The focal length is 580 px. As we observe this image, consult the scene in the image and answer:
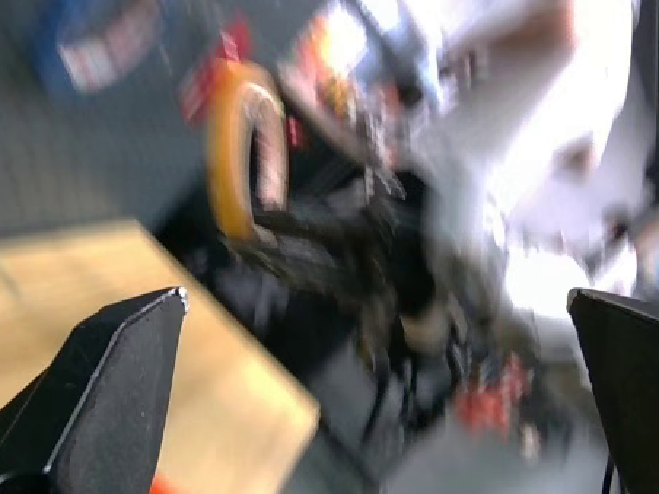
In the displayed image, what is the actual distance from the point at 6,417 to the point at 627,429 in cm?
8.9

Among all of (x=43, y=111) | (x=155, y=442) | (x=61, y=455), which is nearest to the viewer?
(x=61, y=455)

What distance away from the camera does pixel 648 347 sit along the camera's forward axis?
81mm

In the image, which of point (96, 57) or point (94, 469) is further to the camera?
point (96, 57)

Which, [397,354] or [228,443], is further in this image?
[228,443]

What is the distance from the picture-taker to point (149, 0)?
16.19 inches

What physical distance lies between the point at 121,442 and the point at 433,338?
0.240 meters

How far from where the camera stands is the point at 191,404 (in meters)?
0.481

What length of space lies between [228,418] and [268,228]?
0.284 meters

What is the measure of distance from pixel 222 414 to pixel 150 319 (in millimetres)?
443

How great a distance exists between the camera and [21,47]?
1.128 ft

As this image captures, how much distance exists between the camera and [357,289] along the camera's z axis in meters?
0.282

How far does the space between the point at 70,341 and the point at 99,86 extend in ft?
1.335

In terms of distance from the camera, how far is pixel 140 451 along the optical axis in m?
0.081

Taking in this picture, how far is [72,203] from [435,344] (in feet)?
1.245

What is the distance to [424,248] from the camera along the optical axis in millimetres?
264

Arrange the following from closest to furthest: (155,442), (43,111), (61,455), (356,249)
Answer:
1. (61,455)
2. (155,442)
3. (356,249)
4. (43,111)

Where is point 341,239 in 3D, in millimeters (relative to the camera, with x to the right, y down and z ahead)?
(6, -3, 271)

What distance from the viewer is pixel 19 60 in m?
0.351

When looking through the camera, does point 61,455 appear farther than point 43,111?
No

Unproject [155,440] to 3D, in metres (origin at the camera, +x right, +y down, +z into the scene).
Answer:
(-0.027, 0.031, 0.089)

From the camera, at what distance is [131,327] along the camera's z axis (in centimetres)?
8.0

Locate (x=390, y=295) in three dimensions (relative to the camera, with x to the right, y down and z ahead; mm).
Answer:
(29, 24, 280)
